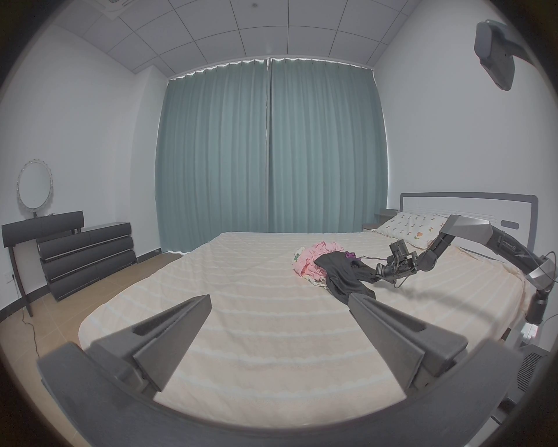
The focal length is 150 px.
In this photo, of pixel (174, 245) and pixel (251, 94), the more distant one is pixel (174, 245).
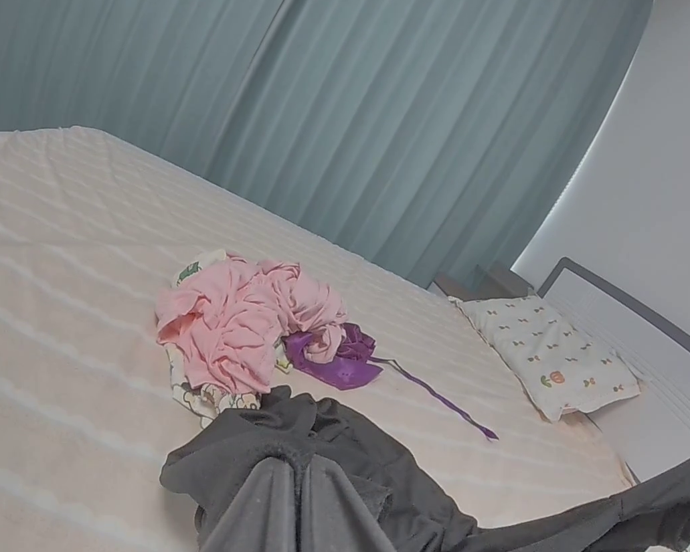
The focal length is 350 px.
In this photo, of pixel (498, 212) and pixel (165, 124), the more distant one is pixel (498, 212).
